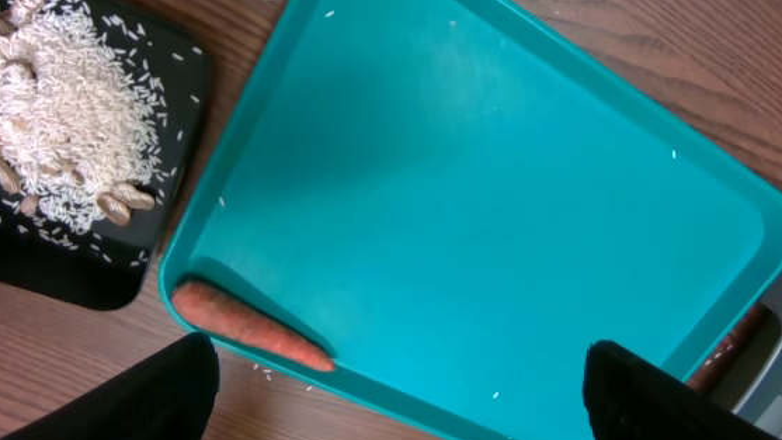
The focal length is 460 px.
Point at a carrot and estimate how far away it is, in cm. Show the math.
Position in the image: (207, 305)
Edges: (174, 291), (333, 370)
Size in the image = sqrt((333 - 174)**2 + (370 - 291)**2) = 178 px
Actual size ~ 12.8 cm
Distance from the camera = focal length * actual size / size in the image = 460 * 12.8 / 178 = 33.1 cm
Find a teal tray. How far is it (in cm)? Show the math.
Position in the image: (480, 217)
Edges: (356, 399), (586, 56)
Size in the image = sqrt((586 - 356)**2 + (399 - 56)**2) = 413 px
Actual size ~ 29.9 cm
Distance from the camera = focal length * actual size / size in the image = 460 * 29.9 / 413 = 33.3 cm
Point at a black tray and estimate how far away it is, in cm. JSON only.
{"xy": [0, 253], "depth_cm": 30.0}
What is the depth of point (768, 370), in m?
0.356
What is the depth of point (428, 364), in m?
0.368
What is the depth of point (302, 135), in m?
0.301
